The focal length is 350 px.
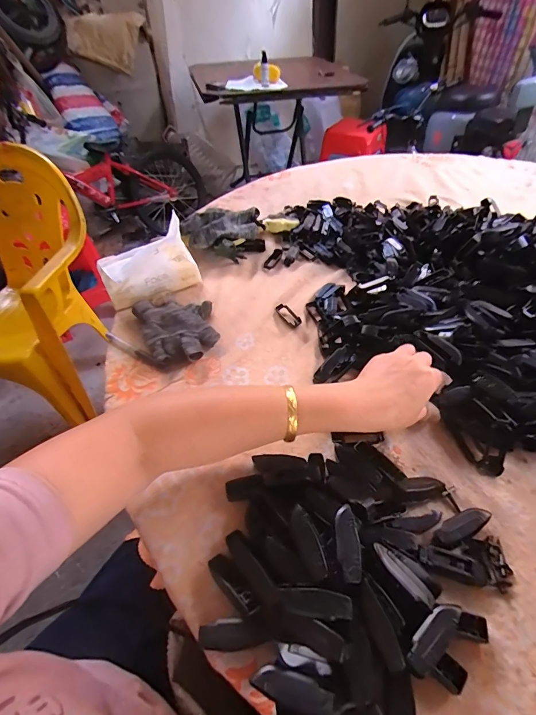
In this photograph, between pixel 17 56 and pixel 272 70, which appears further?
pixel 272 70

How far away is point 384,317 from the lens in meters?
0.460

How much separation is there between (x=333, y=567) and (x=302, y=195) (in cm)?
74.2

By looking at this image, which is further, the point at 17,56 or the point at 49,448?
the point at 17,56

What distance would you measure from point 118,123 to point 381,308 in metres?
2.304

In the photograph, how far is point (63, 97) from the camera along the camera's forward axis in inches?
66.34

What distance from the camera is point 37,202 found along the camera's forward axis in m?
1.039

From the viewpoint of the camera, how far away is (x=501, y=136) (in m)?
1.642

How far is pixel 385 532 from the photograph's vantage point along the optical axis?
12.27 inches

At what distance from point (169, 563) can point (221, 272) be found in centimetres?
43.2

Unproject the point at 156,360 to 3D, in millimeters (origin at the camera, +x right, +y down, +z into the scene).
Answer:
(-142, 3, 450)

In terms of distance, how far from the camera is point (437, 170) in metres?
0.839

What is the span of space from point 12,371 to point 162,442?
3.031ft

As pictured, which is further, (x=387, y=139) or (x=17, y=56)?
(x=387, y=139)

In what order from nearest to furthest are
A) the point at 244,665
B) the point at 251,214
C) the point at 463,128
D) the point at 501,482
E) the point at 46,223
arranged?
the point at 244,665 < the point at 501,482 < the point at 251,214 < the point at 46,223 < the point at 463,128

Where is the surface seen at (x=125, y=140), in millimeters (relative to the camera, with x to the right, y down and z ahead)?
(-806, -1232, 2011)

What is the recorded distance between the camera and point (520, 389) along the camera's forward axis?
0.386 m

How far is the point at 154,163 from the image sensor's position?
6.401 ft

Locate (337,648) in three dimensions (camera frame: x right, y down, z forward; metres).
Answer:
(0.047, 0.196, 0.239)

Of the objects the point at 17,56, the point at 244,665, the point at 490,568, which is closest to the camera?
the point at 244,665

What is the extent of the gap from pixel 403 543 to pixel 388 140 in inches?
84.73

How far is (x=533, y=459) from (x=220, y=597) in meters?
0.335

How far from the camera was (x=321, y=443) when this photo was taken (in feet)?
1.265
